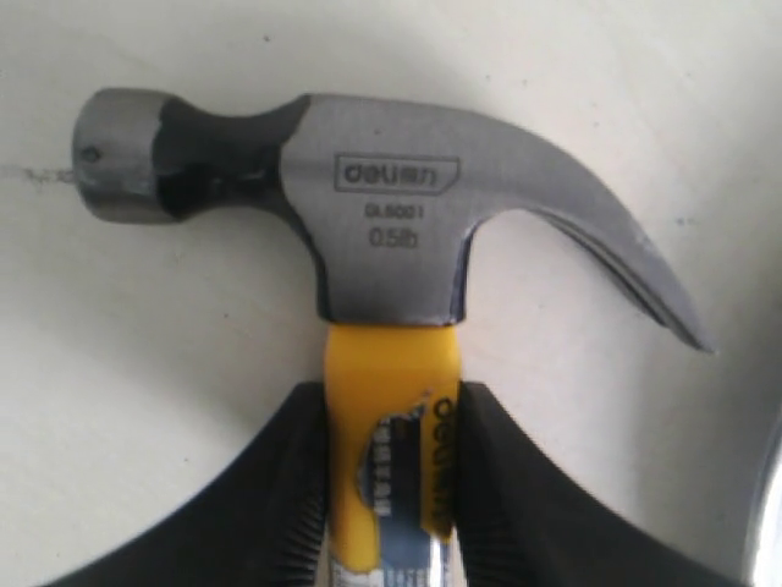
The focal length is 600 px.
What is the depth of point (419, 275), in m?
0.093
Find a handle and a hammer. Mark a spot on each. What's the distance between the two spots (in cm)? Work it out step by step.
Handle: pixel (392, 378), depth ≈ 9.4 cm
Hammer: pixel (392, 449), depth ≈ 9.7 cm
Offset across the image ≈ 1.2 cm
Depth offset = 9.7 - 9.4 = 0.3 cm
Total distance = √(offset across the image² + depth offset²) = √(1.2² + 0.3²) = 1.2 cm
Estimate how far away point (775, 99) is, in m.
0.113
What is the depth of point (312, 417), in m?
0.099
